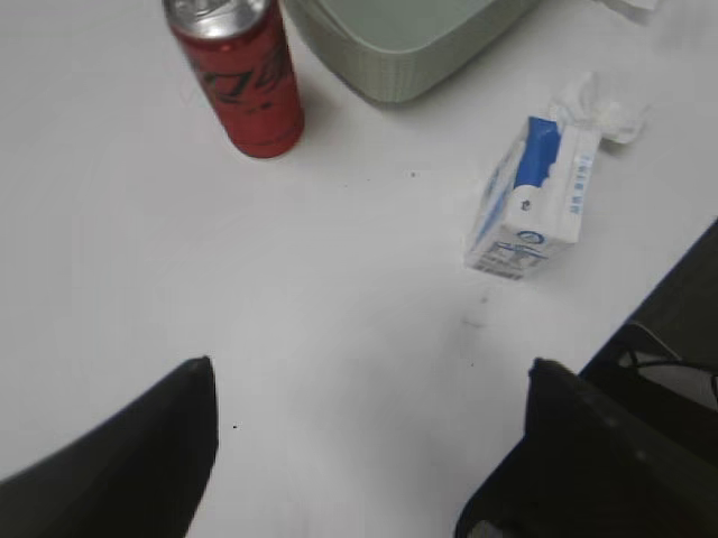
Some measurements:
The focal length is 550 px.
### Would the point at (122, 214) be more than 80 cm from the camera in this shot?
No.

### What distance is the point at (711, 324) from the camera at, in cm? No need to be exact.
About 123 cm.

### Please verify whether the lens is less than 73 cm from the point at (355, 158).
Yes.

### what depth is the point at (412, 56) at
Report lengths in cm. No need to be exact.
About 34 cm.

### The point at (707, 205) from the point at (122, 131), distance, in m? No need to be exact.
About 0.43 m.

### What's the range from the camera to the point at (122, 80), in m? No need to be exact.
About 0.43 m.

